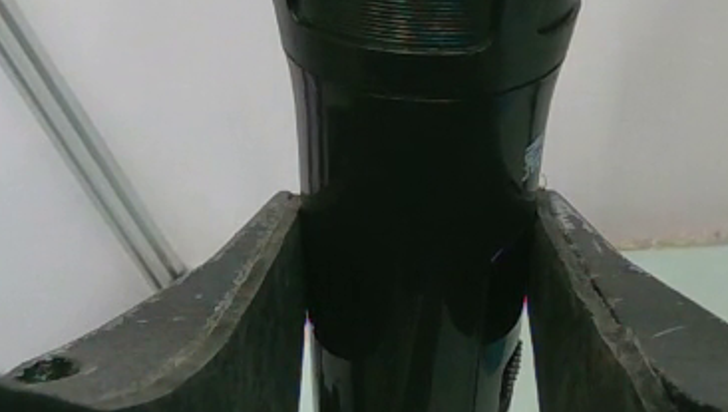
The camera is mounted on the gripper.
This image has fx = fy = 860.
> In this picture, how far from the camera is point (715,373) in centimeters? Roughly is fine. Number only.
7
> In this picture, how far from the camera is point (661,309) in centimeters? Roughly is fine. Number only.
9
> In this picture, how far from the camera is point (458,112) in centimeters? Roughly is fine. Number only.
11
